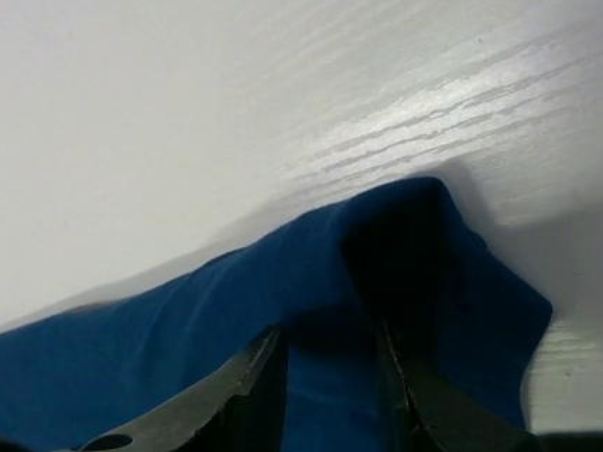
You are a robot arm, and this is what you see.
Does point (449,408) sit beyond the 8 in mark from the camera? no
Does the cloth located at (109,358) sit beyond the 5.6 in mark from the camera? yes
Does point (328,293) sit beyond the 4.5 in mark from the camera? yes
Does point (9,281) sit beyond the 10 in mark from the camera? yes
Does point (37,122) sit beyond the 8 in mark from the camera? yes
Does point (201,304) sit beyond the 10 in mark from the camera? no
